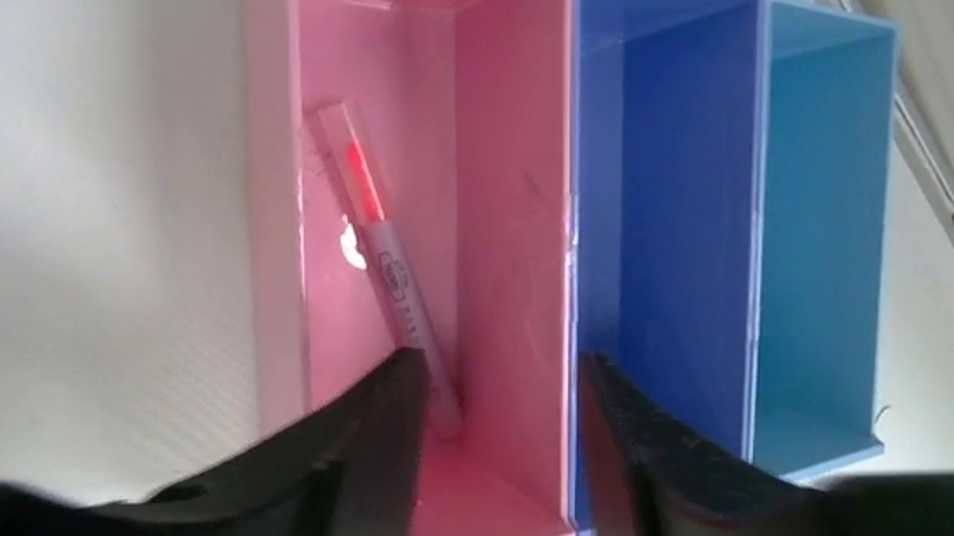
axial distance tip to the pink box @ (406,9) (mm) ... 135
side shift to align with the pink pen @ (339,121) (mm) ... left by 53
